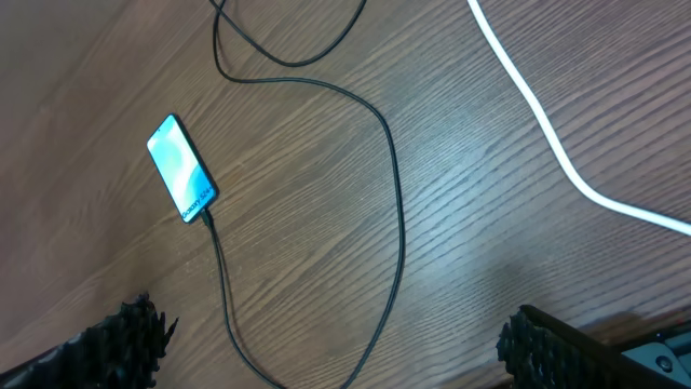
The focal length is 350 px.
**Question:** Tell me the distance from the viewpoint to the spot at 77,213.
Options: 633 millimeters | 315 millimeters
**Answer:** 633 millimeters

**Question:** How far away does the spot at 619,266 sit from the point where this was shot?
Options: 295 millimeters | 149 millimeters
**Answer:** 295 millimeters

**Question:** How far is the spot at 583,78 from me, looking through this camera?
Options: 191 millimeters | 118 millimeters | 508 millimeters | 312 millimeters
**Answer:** 312 millimeters

